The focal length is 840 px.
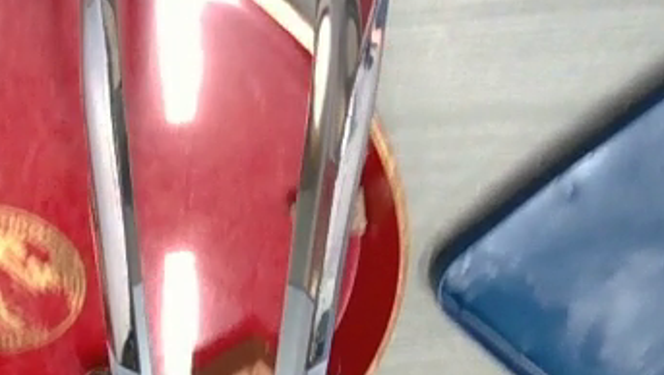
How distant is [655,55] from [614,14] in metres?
0.026

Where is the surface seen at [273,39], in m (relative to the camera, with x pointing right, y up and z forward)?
(-0.019, 0.046, 0.267)

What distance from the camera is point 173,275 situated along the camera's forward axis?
0.315 metres

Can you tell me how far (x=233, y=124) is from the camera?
0.928 feet

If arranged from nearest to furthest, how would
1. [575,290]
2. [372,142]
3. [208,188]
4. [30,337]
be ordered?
[372,142], [208,188], [30,337], [575,290]

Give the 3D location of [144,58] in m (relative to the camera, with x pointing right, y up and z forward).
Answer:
(-0.059, 0.040, 0.261)

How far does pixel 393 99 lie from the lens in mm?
297

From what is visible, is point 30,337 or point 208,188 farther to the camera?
point 30,337

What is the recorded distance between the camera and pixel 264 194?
0.302 m

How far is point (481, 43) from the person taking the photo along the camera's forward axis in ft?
0.959

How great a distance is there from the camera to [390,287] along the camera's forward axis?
0.313m

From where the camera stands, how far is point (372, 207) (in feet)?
1.000

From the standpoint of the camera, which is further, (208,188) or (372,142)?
(208,188)

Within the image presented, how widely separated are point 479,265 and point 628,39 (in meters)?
0.100

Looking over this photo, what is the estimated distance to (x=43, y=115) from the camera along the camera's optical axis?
264 millimetres

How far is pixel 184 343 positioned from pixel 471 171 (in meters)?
0.132

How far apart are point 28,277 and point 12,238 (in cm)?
1.9

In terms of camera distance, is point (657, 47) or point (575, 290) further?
point (575, 290)

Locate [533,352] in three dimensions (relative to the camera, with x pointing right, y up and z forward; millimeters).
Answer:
(91, -76, 389)

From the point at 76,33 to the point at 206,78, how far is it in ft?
0.141

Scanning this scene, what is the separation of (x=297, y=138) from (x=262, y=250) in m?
0.050

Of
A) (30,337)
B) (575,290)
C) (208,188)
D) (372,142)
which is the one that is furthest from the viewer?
(575,290)

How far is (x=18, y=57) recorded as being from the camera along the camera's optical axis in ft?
0.825
